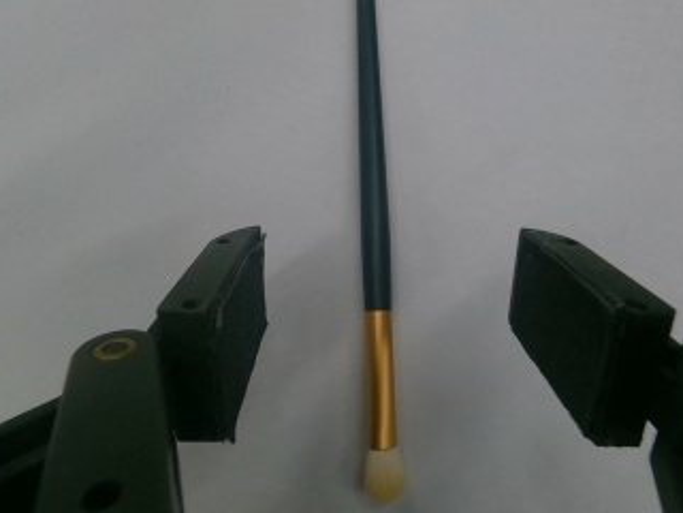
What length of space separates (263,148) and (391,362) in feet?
0.234

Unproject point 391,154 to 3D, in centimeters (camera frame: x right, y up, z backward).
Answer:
(1.5, 3.0, -13.9)

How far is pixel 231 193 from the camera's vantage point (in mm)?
134

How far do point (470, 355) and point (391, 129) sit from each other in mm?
71

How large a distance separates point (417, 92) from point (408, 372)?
3.32 inches

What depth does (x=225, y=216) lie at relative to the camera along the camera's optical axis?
0.436 feet

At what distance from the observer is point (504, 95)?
0.145 meters

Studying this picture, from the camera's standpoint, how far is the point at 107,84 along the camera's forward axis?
0.135m

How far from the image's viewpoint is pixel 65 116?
0.437ft

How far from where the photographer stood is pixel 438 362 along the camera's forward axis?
0.132 metres

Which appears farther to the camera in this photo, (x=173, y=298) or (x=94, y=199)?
(x=94, y=199)

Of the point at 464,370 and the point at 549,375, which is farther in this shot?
the point at 464,370

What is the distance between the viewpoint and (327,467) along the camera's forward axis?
0.126m

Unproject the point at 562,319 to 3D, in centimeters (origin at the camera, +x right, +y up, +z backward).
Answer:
(4.0, -1.1, -8.3)

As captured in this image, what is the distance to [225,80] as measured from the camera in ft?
0.454

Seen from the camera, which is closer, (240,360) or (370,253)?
(240,360)

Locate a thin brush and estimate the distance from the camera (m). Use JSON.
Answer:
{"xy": [376, 214], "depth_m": 0.132}

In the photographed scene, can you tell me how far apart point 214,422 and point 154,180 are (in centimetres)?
8.5
